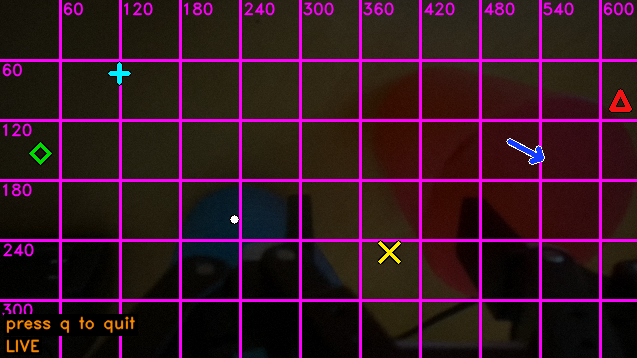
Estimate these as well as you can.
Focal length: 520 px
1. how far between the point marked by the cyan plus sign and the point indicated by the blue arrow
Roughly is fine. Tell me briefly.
approx 0.16 m
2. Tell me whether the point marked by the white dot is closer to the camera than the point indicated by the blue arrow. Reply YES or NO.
NO
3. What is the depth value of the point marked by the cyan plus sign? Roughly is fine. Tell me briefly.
Estimated at 0.21 m.
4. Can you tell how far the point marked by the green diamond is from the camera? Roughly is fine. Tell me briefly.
Roughly 0.22 m.
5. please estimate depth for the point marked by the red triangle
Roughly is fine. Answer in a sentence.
It's about 0.27 m away.
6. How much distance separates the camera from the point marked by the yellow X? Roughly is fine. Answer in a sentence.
It's roughly 0.28 m from the lens.
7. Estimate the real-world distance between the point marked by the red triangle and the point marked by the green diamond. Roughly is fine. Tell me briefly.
About 0.28 m.
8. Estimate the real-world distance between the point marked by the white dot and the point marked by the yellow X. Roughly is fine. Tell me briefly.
About 0.11 m.
